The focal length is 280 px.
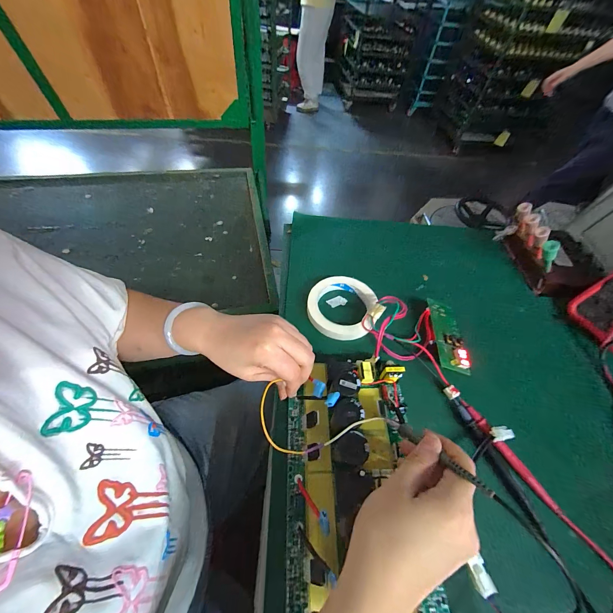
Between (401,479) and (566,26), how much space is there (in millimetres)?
2803

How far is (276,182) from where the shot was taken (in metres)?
1.92

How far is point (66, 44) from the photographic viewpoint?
54.5 cm

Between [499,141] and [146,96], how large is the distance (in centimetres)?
249.8

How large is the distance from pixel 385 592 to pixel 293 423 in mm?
170

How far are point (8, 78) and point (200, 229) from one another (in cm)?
45.5

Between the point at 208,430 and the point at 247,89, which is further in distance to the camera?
the point at 247,89

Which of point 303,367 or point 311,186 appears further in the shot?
point 311,186

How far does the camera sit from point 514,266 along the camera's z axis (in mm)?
491

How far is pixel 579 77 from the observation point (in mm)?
1747

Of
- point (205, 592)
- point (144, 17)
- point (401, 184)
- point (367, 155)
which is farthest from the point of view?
point (367, 155)

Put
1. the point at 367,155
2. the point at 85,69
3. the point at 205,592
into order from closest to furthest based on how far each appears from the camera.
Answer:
the point at 205,592, the point at 85,69, the point at 367,155

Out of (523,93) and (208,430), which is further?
(523,93)

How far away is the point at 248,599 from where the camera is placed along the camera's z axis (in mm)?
405

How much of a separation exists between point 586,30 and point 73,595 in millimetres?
3016

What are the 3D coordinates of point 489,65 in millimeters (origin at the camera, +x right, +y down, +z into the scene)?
(1299, -1709, 1961)

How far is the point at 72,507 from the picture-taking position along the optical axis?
20.2 centimetres

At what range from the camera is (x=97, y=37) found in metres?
0.54

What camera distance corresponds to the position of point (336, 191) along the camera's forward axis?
77.33 inches

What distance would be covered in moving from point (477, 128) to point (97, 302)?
9.249 ft

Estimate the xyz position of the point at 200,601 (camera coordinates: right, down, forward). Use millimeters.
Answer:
(-155, 431, 405)

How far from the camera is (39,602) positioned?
16.2 centimetres

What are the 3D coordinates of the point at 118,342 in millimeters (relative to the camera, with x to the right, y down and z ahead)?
(-227, 43, 335)
